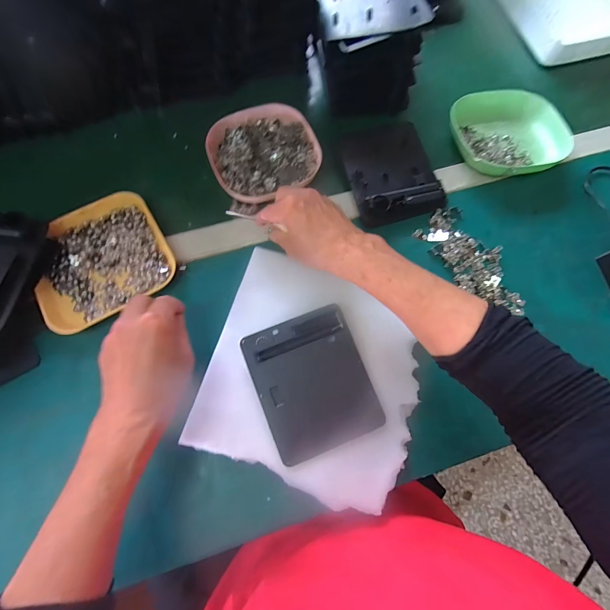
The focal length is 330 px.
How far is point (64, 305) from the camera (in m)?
0.37
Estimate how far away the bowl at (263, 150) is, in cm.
43.2
